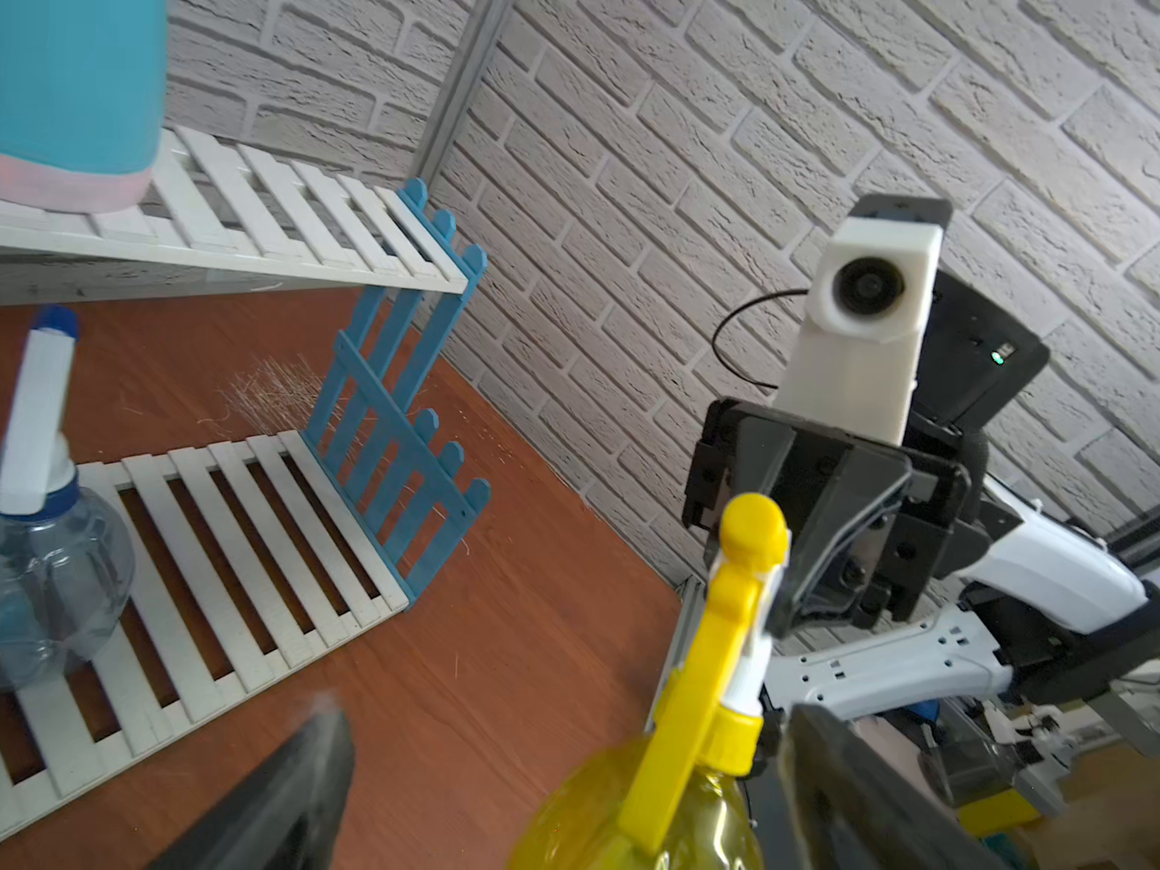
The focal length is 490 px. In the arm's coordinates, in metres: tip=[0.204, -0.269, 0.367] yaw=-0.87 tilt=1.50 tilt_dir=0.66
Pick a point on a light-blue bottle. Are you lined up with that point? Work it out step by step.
Light-blue bottle: pixel (25, 85)
Spot straight below the gripper: below the picture
Gap right in the picture ~ -0.206 m
Gap up in the picture ~ 0.139 m
Picture right, in the arm's axes = (cos(yaw), sin(yaw)) = (cos(-0.87), sin(-0.87)) = (0.645, -0.764)
Picture up, in the arm's axes = (-sin(yaw), cos(yaw)) = (0.764, 0.645)
Move = gap right * picture right + gap up * picture up = -0.206 * (0.645, -0.764) + 0.139 * (0.764, 0.645) = (-0.027, 0.247) m
New position = tip + move = (0.204, -0.269) + (-0.027, 0.247) = (0.177, -0.022) m
Distance to move = sqrt((-0.027)**2 + 0.247**2) = 0.248 m
Lined up (within 0.02 m)? 0.248 >= 0.02, so no
